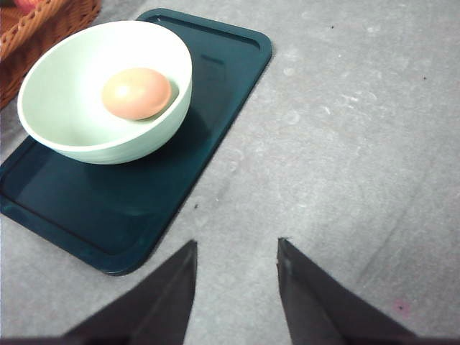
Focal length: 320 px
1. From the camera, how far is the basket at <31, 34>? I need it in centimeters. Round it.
30 centimeters.
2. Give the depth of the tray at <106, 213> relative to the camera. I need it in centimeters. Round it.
26 centimeters.
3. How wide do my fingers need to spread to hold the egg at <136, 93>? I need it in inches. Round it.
2 inches.
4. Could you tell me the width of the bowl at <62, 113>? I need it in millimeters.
126 millimeters.
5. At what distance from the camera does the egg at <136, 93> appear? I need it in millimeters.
259 millimeters.
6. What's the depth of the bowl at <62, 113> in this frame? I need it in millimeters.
267 millimeters.
